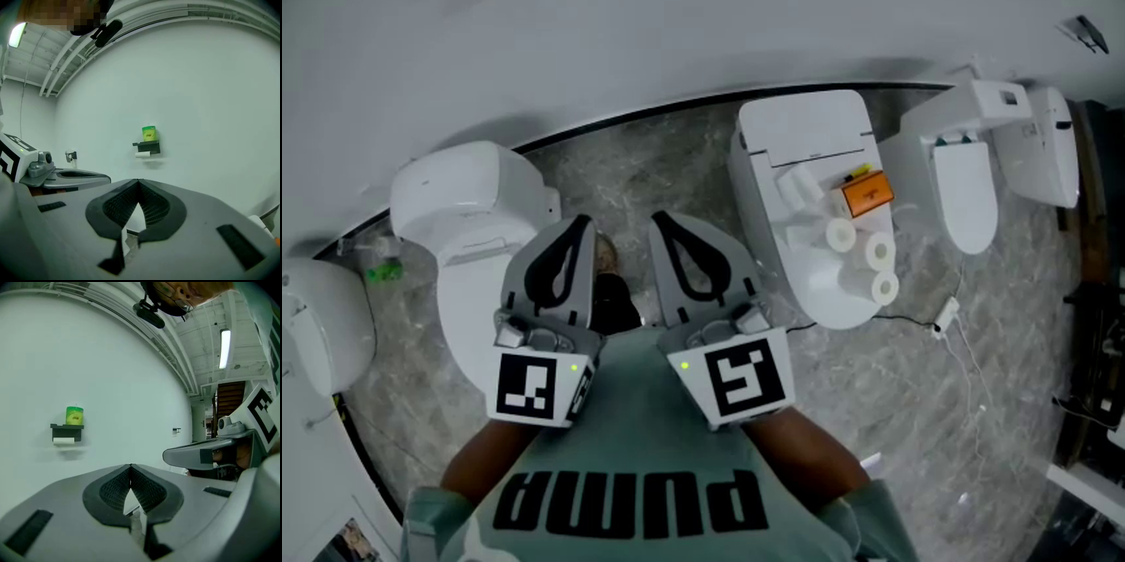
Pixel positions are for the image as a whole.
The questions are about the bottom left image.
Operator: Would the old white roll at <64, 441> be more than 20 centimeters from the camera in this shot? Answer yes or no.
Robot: yes
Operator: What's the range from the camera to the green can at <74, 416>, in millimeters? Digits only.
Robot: 348
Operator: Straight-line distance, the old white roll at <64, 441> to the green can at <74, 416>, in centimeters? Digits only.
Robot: 13.8
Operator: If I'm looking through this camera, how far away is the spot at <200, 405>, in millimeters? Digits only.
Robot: 3410
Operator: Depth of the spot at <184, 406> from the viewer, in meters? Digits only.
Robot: 2.258
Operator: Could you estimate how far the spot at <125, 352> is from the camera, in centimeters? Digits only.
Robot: 71.8
